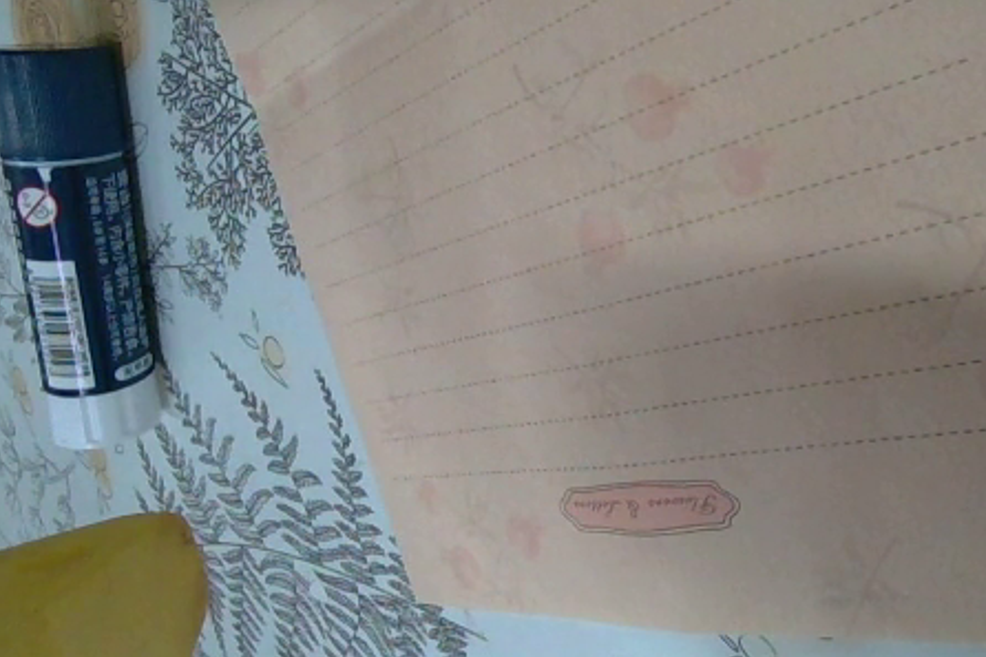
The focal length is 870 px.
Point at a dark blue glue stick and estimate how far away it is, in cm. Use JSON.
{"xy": [56, 100], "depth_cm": 19.0}
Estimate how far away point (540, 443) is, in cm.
14.2
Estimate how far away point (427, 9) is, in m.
0.137
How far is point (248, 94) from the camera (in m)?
0.173
